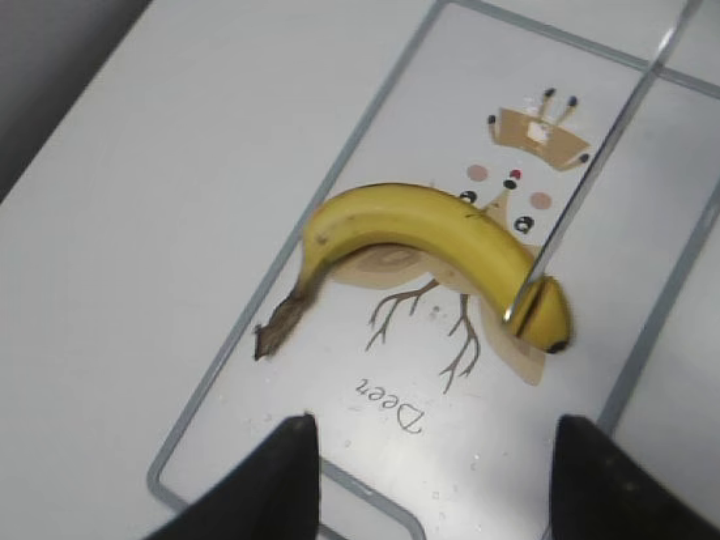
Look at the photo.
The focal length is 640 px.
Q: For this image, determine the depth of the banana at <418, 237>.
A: 0.360 m.
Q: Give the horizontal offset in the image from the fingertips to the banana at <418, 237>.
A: 0.005 m left.
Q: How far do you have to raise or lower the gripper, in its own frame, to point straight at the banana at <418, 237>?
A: 0.024 m down.
